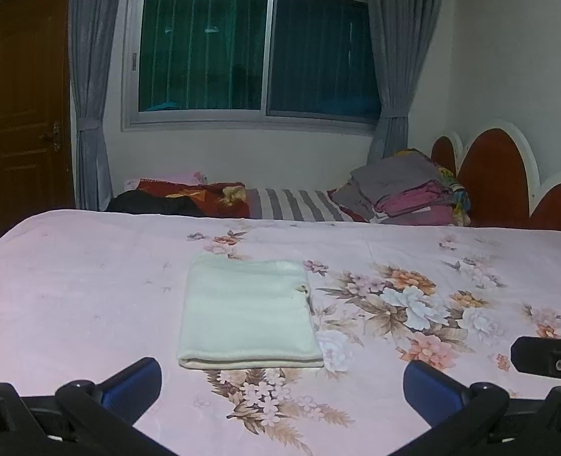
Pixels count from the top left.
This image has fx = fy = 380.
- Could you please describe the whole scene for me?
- This is a bedroom seen across a bed with a floral sheet, with a folded piece of cloth lying on it. Behind it are heaped fabrics, a curtained window and a door, and the dark jaws of a gripper show at the bottom of the view.
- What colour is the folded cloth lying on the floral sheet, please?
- The folded cloth is a very pale mint green, close to white.
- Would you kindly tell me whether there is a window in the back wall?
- Yes, there is.
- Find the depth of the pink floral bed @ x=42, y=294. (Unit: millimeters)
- Roughly 515 millimeters.
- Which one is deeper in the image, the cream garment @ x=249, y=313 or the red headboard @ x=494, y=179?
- The red headboard.
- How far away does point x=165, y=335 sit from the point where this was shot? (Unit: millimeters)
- Roughly 466 millimeters.
